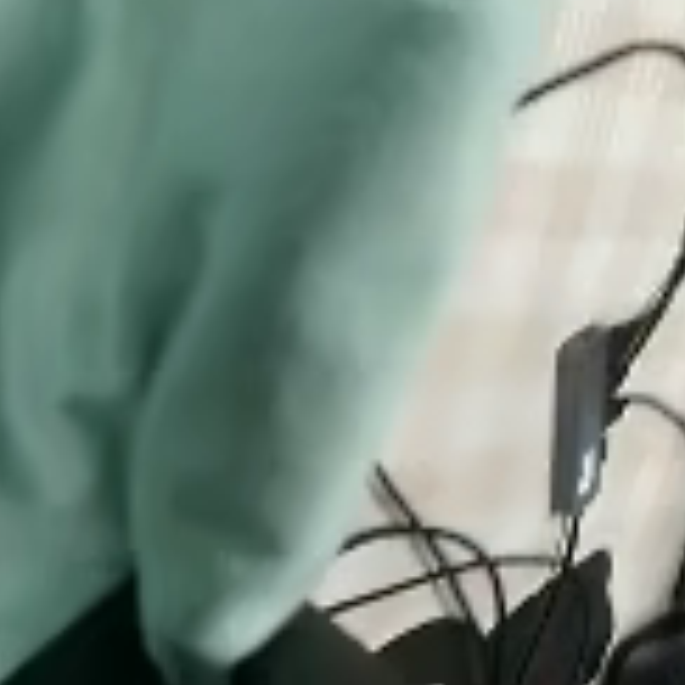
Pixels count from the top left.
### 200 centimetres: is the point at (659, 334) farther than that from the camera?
no

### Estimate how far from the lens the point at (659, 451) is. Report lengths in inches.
34.4 inches

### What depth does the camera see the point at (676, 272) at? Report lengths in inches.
32.0 inches

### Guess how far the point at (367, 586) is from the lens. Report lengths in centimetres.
62.7 centimetres

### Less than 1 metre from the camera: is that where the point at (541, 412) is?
yes

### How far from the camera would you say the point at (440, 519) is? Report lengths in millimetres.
665 millimetres

